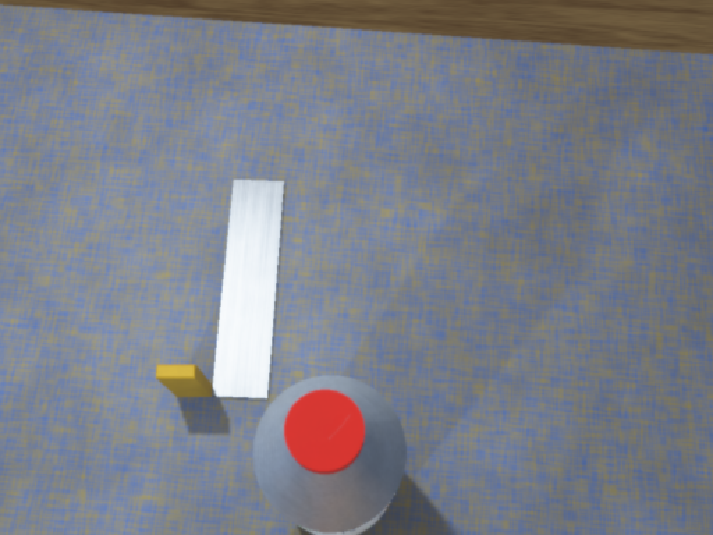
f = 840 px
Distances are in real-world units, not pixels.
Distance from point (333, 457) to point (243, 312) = 25 centimeters
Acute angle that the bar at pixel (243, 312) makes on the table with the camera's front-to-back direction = 2°
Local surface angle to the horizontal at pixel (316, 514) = 64°
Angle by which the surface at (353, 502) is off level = 64°
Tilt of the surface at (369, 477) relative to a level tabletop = 64°
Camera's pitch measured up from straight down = 19°
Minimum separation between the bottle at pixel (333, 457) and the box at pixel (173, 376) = 6 centimeters
